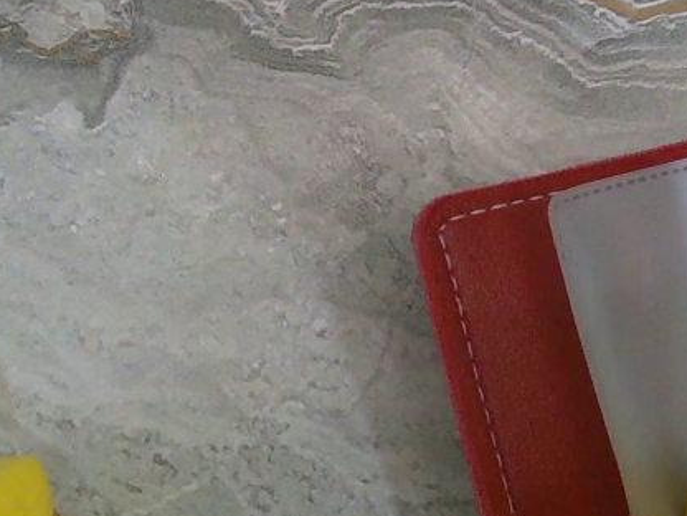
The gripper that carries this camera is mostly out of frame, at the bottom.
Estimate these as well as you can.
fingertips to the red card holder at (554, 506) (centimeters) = 2.7
